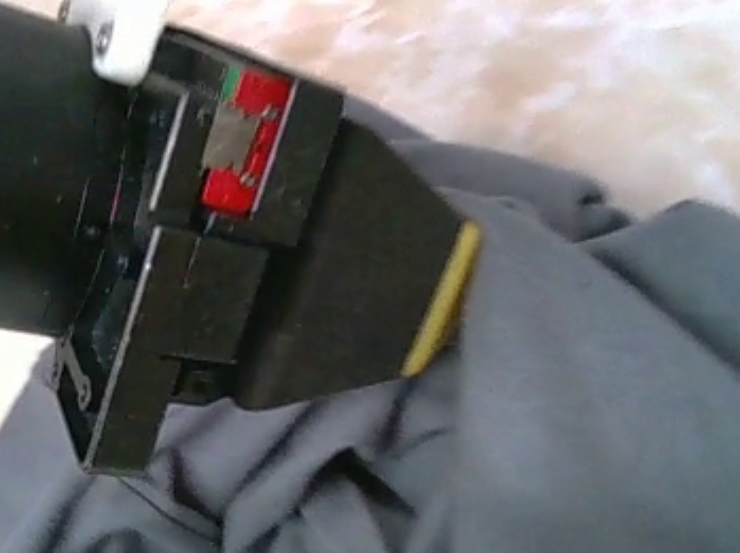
Input: Quick one: depth of point x=194, y=60? Give it in inches.
Output: Around 5.1 inches
Input: Which is further off, the wrinkled t-shirt @ x=618, y=467 or point x=109, y=183?
Output: The wrinkled t-shirt @ x=618, y=467
Input: How far is it from the wrinkled t-shirt @ x=618, y=467 over to point x=104, y=166? Give it in inches.
Output: Around 4.5 inches
Input: From this vantage point, how far off is point x=104, y=166? Give it in inches.
Output: Around 5.1 inches
Input: Checking: how far is point x=406, y=534 from my camera right now? Give it in inches.
Output: Around 9.0 inches
Input: Which has the larger depth value, point x=571, y=1 or point x=198, y=299?
Output: Point x=571, y=1
